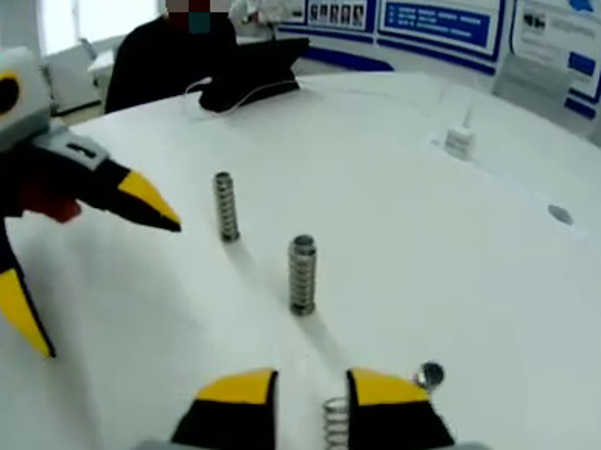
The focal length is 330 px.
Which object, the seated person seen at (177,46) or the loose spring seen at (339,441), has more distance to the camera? the seated person
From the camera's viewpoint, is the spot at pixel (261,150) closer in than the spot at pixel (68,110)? yep
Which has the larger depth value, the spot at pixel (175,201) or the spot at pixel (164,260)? the spot at pixel (175,201)
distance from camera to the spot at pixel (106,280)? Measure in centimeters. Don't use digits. twenty-one centimetres
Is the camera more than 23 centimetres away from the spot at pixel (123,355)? nope
